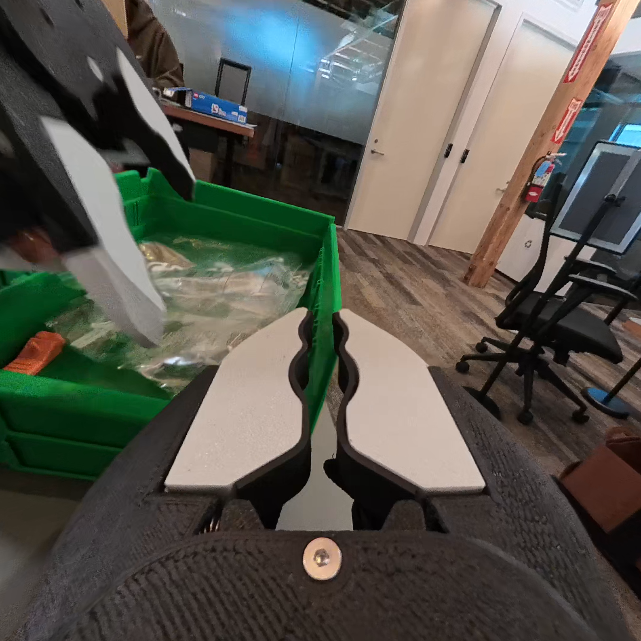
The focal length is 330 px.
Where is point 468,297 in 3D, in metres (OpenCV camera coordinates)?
(1.377, -0.197, 2.996)

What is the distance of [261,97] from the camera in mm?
3324

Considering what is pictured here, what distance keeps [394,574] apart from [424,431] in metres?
0.03

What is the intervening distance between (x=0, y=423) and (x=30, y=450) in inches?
0.79

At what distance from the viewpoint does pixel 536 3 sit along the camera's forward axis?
3325mm

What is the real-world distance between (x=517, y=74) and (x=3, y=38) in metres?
4.96

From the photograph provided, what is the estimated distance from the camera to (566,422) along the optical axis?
163.2cm

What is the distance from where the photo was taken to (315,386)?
0.15 meters

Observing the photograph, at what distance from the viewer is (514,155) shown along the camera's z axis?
4146mm

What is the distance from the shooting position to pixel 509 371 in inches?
77.35

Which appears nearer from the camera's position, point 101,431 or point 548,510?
point 548,510

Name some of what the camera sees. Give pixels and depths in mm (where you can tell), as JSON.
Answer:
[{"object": "bin", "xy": [172, 239]}, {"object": "wooden post", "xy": [559, 113], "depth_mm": 2624}, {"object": "black office chair", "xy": [554, 323], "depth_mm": 1410}]

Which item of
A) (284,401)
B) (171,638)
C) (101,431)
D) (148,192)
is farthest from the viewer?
(148,192)

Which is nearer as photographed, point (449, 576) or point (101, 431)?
point (449, 576)

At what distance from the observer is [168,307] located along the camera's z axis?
249 mm

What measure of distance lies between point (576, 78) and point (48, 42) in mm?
3591

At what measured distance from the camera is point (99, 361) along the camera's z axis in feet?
0.76

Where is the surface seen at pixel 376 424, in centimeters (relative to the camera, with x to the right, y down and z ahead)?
(1.3, 2.5, 7.5)
